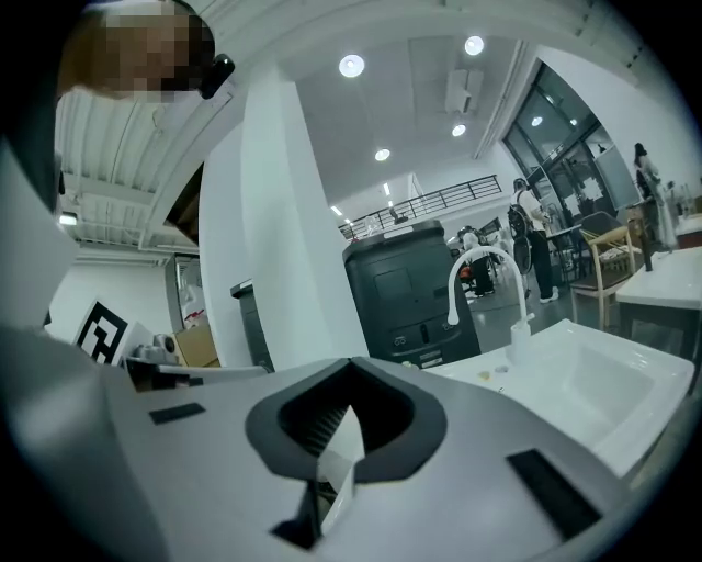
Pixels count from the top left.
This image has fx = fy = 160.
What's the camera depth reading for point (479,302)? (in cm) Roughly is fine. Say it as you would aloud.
Two hundred fifty-seven centimetres.
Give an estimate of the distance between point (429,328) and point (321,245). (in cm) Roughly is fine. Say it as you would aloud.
Fifty-seven centimetres.
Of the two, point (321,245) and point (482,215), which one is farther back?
Point (482,215).
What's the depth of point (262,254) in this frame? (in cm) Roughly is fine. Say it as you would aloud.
Forty-two centimetres.
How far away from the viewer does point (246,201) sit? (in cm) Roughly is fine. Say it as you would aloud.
Forty-five centimetres.
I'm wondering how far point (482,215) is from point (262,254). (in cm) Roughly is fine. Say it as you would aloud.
Six hundred forty-two centimetres.
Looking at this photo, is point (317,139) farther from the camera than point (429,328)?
Yes.
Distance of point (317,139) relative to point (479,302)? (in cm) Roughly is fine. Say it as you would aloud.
Five hundred seventy-four centimetres.
